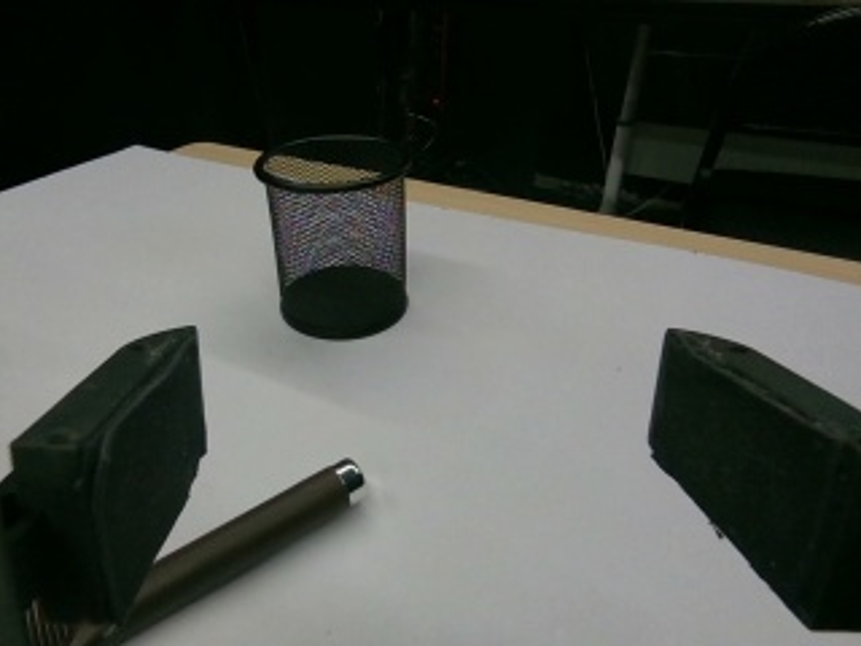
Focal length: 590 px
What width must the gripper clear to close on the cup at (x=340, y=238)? Probably around 0.073 metres.
